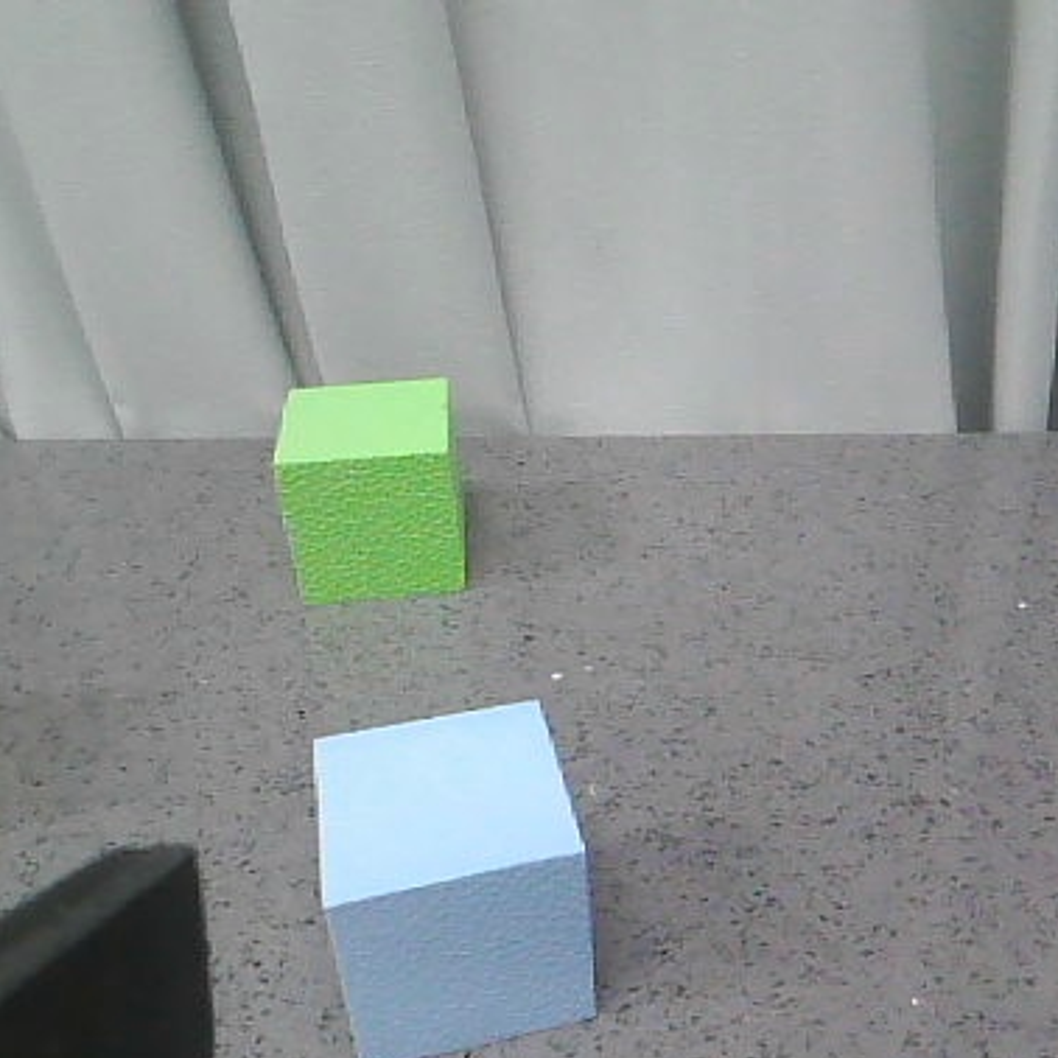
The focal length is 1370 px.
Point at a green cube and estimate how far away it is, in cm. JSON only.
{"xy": [362, 460], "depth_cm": 48.6}
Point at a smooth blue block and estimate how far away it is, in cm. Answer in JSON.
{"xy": [457, 883], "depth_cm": 31.8}
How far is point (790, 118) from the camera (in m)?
0.554
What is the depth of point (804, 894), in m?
0.392
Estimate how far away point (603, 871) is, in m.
0.400
